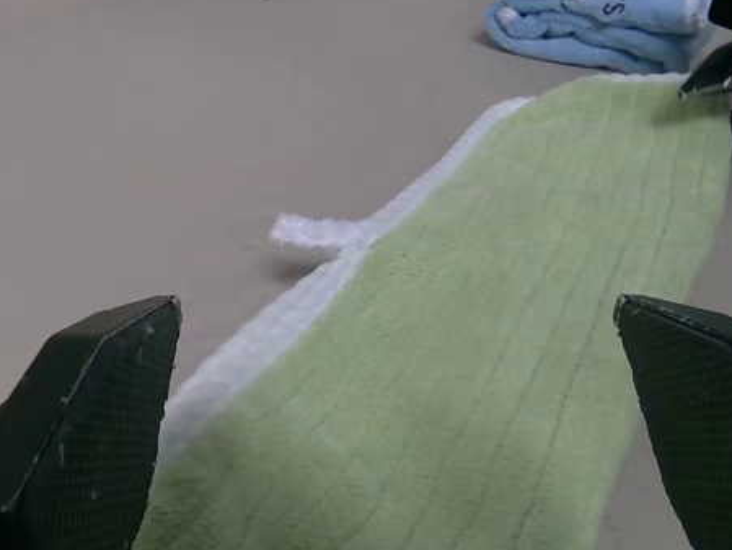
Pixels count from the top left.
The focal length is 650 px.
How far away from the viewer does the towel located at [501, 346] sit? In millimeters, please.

204 millimeters

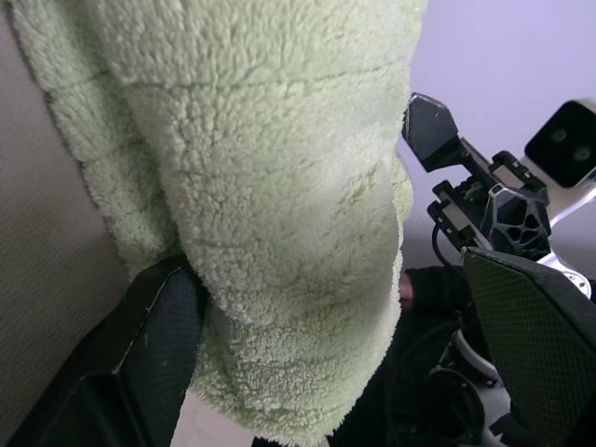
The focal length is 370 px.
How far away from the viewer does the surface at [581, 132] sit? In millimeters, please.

200 millimeters

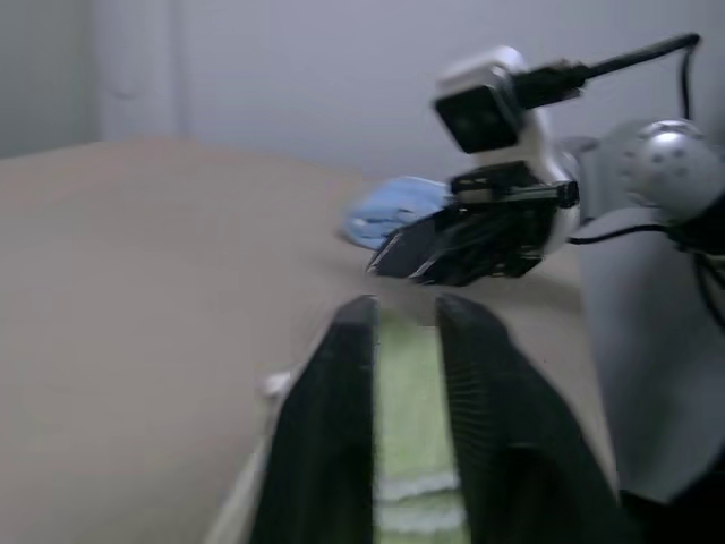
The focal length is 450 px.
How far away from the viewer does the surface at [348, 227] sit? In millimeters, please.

511 millimeters

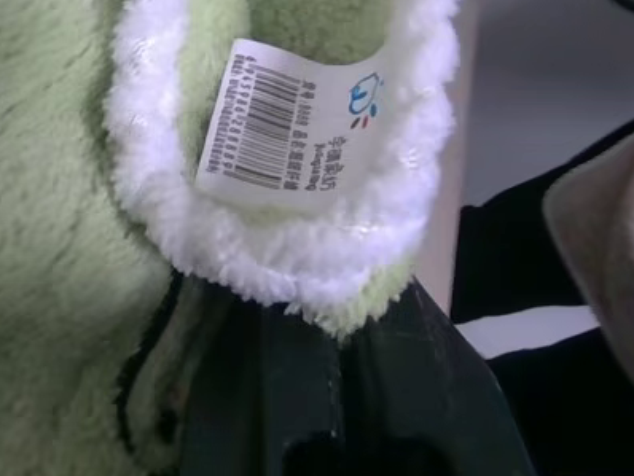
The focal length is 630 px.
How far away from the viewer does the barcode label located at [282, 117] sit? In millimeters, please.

90 millimeters

